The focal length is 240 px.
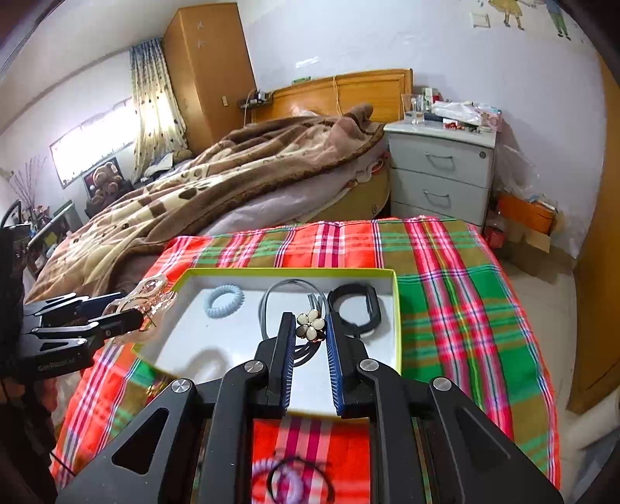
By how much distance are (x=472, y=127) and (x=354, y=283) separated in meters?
0.809

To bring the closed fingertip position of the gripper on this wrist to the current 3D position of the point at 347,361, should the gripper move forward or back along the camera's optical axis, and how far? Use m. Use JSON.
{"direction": "back", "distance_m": 0.052}

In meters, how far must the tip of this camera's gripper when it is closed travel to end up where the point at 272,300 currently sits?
0.157

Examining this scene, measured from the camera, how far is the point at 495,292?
213 mm

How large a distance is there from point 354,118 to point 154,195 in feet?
3.091

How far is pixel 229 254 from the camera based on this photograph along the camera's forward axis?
1.215ft

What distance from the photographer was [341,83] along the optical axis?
1.105 meters

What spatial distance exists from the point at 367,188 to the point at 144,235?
0.771 m

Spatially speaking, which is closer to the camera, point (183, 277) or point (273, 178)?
point (183, 277)

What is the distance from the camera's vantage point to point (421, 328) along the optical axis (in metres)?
0.213

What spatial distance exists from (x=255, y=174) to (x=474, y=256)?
586 mm

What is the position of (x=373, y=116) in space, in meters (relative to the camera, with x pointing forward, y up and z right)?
(1.076, 0.765, 0.347)

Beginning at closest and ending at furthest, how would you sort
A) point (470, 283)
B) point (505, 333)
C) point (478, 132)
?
1. point (505, 333)
2. point (470, 283)
3. point (478, 132)

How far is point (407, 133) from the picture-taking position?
2.241ft

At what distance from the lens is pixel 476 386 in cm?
14.8

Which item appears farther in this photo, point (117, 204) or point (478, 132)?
point (117, 204)

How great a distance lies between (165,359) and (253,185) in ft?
1.664

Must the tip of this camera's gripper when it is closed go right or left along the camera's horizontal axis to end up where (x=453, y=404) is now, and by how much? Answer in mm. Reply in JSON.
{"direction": "right", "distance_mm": 40}

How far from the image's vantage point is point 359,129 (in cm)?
79.2

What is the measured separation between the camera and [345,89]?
110.9 cm

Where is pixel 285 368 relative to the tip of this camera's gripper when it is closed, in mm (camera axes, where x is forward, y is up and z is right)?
(-55, 0, -9)

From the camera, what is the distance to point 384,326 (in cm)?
22.2

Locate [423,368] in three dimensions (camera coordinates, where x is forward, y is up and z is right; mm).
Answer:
(179, -96, 102)

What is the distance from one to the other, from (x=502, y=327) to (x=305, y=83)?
167.2 cm

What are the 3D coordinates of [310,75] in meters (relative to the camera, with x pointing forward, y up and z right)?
(1.309, 1.299, 0.016)

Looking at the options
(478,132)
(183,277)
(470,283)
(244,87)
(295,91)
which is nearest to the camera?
(470,283)

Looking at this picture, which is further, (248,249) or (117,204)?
(117,204)
